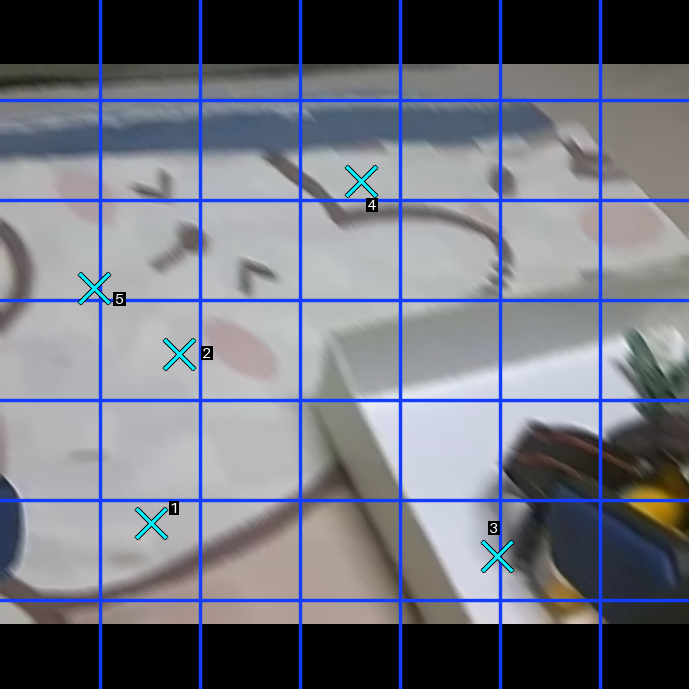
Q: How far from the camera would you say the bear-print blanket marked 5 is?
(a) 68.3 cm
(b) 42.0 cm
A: b
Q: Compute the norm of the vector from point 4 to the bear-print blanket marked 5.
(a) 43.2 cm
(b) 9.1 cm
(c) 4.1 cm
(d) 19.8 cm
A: d
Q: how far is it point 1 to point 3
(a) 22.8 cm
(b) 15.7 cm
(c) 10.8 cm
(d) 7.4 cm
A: b
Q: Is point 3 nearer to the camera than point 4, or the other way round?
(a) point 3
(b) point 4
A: a
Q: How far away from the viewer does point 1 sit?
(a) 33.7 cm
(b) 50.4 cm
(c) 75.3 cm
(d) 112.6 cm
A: a
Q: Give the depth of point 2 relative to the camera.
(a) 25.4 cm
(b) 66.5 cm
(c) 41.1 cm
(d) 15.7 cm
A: c
